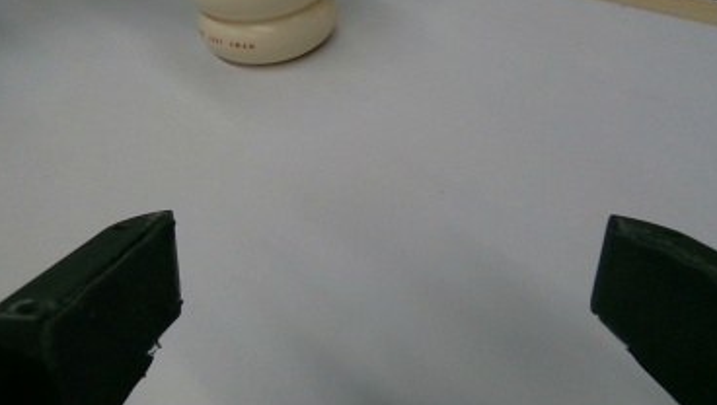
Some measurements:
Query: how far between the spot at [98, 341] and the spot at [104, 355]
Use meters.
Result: 0.003 meters
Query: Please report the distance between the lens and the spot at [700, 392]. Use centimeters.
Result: 6.7 centimeters
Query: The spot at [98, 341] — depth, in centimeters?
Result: 6.2 centimeters
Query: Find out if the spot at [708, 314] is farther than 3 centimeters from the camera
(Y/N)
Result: Y
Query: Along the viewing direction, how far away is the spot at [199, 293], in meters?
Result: 0.186 meters
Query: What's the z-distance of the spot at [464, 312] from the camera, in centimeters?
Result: 17.4 centimeters
